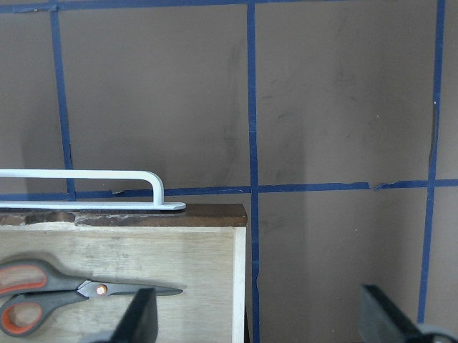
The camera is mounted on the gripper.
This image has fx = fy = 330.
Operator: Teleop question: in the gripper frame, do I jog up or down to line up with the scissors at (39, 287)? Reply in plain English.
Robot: It's down in the gripper's frame.
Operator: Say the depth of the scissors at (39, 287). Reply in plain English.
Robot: I'd estimate 12.9 in.
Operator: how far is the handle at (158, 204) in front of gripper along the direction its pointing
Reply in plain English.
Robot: Roughly 5.5 in ahead of the tips.
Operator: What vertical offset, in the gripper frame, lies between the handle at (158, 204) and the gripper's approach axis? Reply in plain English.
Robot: Nudge it 0.7 in up.
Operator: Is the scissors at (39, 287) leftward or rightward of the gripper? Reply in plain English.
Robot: Left for the scissors at (39, 287).
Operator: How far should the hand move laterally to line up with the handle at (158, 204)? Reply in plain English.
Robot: Maybe 3.0 in left.
